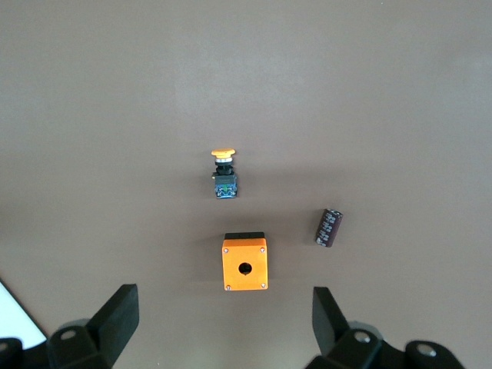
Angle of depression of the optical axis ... 78 deg
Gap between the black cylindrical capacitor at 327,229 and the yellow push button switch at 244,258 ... 9.1cm
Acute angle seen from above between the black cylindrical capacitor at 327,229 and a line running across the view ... 72 deg
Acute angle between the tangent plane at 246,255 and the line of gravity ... 88 deg
